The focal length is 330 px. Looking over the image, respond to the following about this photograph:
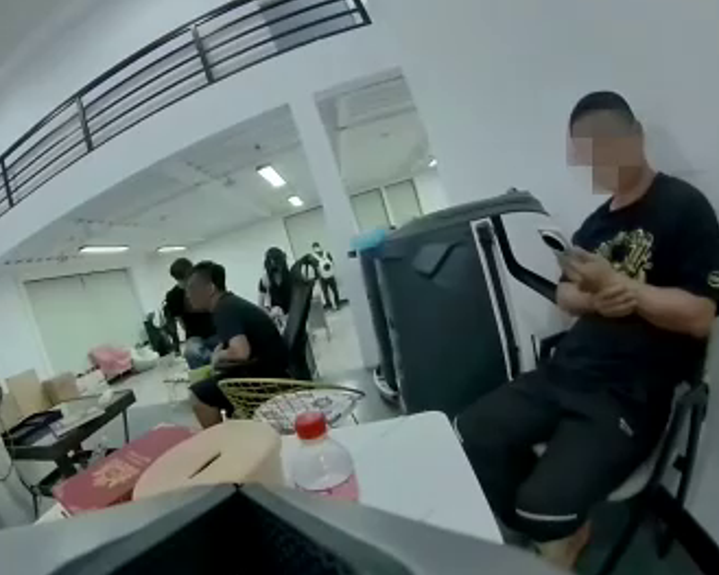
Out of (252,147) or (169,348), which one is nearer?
(252,147)

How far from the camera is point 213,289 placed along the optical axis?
5.439 feet

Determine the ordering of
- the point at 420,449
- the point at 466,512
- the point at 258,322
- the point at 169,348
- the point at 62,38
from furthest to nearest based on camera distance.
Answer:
the point at 169,348, the point at 62,38, the point at 258,322, the point at 420,449, the point at 466,512

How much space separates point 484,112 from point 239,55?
227.0 centimetres

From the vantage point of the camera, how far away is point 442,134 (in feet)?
7.70

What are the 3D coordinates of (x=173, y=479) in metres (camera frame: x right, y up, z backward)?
(-0.203, -0.228, -0.303)

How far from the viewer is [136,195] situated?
124.73 inches

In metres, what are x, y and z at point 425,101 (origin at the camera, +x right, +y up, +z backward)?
(0.538, 1.342, -2.417)

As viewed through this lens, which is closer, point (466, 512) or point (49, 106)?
point (466, 512)

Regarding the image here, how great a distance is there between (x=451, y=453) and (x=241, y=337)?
4.192 feet

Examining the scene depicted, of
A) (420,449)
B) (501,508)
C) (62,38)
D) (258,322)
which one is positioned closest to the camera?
(420,449)

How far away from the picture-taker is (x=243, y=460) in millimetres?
337

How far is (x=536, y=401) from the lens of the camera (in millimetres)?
843

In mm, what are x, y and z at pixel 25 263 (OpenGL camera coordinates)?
(-5204, 579, -3512)

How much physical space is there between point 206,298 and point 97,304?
5721mm

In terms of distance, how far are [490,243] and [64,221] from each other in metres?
4.09

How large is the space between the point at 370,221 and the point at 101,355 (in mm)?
6181

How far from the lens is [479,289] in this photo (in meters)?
1.17

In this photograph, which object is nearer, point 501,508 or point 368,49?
point 501,508

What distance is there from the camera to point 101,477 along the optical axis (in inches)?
14.35

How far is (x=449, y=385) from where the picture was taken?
4.019ft

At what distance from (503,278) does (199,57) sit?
126.09 inches

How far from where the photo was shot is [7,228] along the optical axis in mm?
2542
